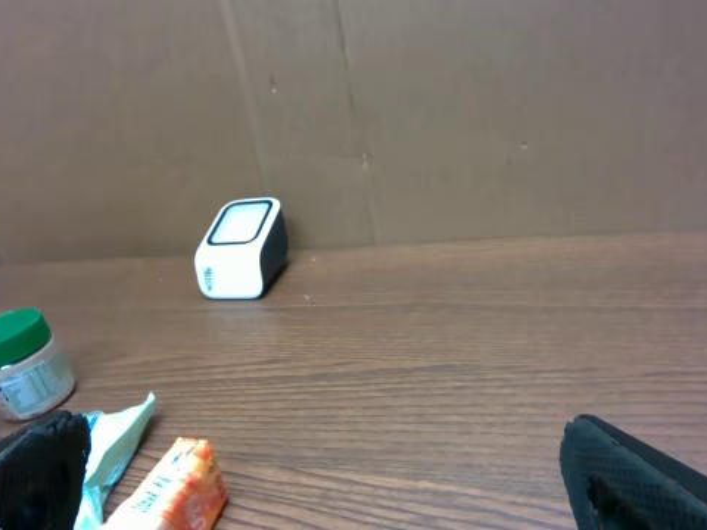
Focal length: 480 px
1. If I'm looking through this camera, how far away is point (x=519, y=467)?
Along the camera's viewing axis, point (x=519, y=467) is 30.1 cm out.
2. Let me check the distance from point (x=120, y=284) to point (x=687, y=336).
The Euclidean distance from point (x=120, y=284) to point (x=687, y=336) measures 67.5 cm.
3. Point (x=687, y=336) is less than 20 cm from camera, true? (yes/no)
No
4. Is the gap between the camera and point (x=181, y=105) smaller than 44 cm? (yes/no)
No
